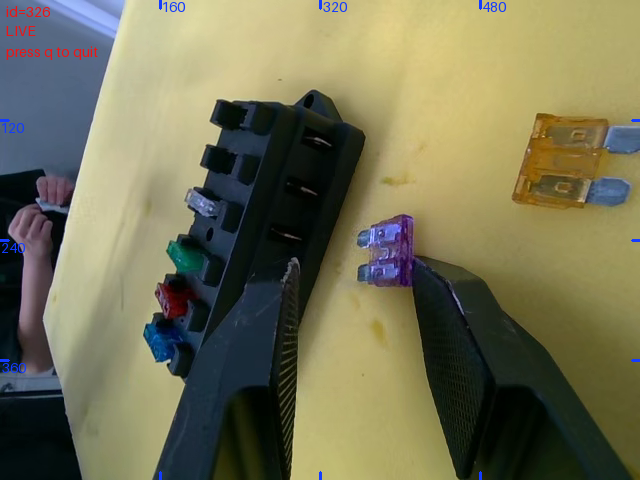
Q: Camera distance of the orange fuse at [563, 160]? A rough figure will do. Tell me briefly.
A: The camera is 76 mm from the orange fuse at [563, 160].
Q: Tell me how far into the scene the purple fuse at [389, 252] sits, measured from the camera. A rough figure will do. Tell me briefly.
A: Approximately 102 mm.
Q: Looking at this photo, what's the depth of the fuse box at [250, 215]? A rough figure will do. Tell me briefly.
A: Roughly 115 mm from the viewpoint.
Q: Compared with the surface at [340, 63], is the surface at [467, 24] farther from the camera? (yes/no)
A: No
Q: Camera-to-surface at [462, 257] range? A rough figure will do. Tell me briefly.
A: Maybe 90 mm.
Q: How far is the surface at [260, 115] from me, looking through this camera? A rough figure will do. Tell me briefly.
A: The depth is 112 mm.
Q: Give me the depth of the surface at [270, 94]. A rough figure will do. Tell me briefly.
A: Estimated at 169 mm.
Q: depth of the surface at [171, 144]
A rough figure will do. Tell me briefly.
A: It's 252 mm away.
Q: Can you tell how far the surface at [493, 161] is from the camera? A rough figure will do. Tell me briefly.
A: It's about 89 mm away.
